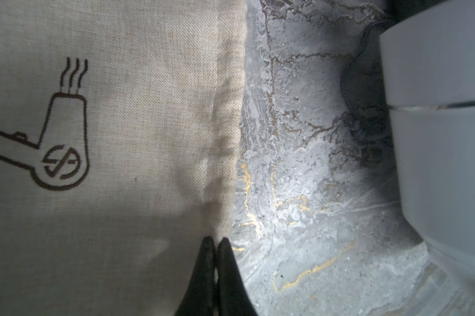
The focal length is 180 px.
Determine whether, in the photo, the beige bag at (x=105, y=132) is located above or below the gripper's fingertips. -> In the photo, the beige bag at (x=105, y=132) is above the gripper's fingertips.
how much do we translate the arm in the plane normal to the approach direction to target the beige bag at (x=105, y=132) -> Shift 64 mm to the left and 51 mm up.
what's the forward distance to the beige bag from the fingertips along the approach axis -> About 31 mm, forward only.
